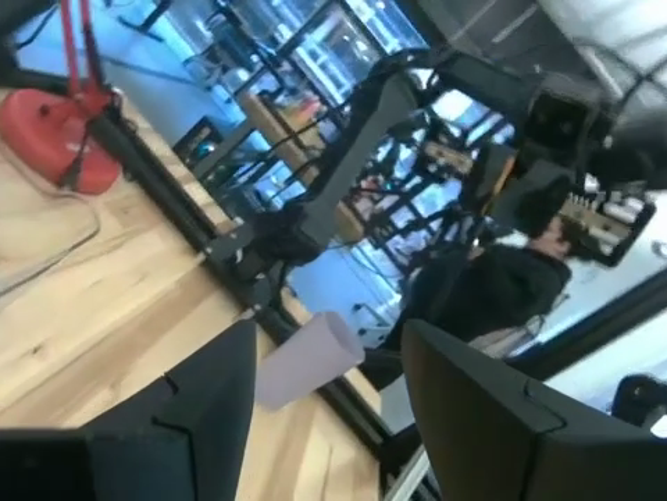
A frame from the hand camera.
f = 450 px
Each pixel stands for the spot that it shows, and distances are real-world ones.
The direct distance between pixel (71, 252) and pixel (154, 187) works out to 22.5 cm.
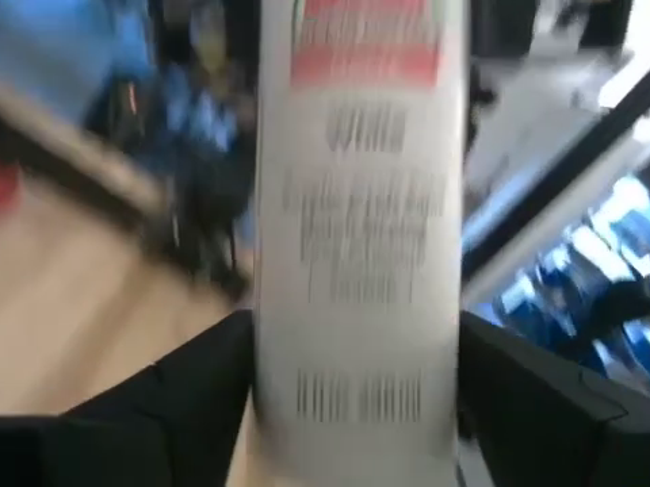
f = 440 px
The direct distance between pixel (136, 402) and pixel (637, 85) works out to 68.8 cm.
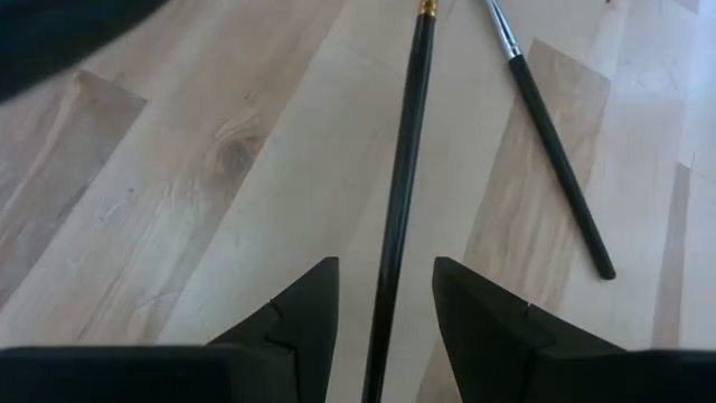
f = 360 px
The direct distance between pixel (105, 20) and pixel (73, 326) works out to 10.9 cm.
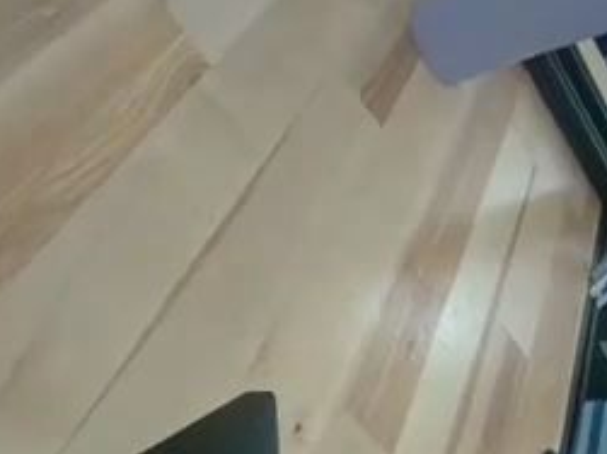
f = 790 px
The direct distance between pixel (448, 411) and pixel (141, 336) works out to 18.7 cm.
